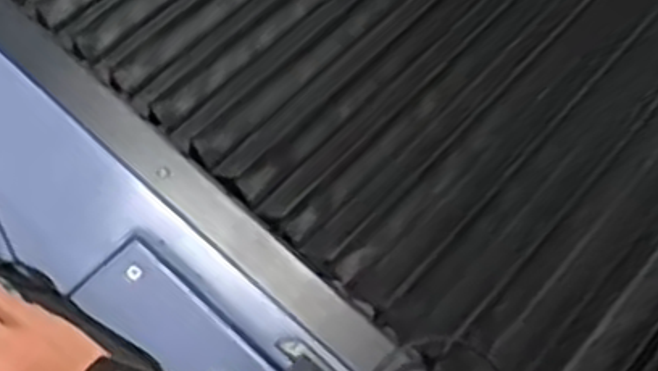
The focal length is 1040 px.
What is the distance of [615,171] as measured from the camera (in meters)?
0.806

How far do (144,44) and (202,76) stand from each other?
0.168ft

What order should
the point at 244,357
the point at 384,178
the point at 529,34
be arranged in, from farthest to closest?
the point at 529,34 > the point at 384,178 > the point at 244,357

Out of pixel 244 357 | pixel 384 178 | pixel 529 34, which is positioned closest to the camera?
pixel 244 357

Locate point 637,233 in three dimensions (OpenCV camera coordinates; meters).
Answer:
(0.217, 0.032, 0.783)

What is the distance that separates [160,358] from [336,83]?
25.8 centimetres

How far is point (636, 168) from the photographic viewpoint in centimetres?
81.0

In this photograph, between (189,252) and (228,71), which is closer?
(189,252)

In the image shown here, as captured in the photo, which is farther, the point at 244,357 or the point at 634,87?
the point at 634,87

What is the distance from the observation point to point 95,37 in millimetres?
777

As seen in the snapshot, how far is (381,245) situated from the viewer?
0.730 metres

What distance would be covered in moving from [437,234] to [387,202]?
40 millimetres

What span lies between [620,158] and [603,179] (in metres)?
0.025

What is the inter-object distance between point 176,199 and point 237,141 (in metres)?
0.078

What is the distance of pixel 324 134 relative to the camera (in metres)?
0.772

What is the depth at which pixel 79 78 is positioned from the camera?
75.0cm

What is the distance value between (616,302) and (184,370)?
11.77 inches

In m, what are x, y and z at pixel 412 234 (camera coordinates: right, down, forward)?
(0.056, 0.033, 0.742)

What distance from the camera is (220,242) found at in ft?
2.334

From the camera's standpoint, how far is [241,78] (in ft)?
2.589

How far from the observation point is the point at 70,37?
0.770 metres

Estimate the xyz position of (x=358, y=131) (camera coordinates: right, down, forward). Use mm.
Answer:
(22, -40, 780)
